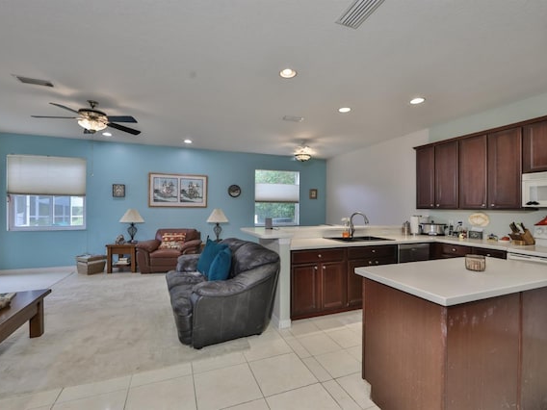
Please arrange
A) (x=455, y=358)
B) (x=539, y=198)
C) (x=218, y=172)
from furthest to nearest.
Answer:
1. (x=218, y=172)
2. (x=539, y=198)
3. (x=455, y=358)

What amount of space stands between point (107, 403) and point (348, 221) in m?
3.20

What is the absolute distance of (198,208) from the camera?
21.2 ft

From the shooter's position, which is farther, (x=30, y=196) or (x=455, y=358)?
(x=30, y=196)

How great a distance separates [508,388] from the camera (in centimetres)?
153

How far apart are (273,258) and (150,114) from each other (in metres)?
2.95

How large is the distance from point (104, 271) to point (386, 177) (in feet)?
20.2

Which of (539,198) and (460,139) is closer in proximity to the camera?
(539,198)

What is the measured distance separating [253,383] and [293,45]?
110 inches

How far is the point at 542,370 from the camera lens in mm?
1658

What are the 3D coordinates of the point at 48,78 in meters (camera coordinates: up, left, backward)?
(1.37, 2.43, -2.89)

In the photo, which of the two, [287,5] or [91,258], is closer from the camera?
[287,5]

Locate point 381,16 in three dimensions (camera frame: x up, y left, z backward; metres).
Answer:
(1.36, -0.78, -1.88)

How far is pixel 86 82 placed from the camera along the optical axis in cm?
296

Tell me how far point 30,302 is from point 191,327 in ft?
5.15

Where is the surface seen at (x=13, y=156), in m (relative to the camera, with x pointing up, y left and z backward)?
(0.96, 5.15, -5.30)

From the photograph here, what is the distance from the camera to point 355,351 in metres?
2.50

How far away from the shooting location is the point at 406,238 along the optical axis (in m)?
3.88

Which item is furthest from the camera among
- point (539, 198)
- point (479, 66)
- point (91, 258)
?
point (91, 258)

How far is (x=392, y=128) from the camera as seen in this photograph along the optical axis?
4.57 meters

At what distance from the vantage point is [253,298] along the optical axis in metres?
2.69

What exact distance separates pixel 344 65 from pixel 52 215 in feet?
20.7

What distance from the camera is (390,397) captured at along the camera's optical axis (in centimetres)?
167
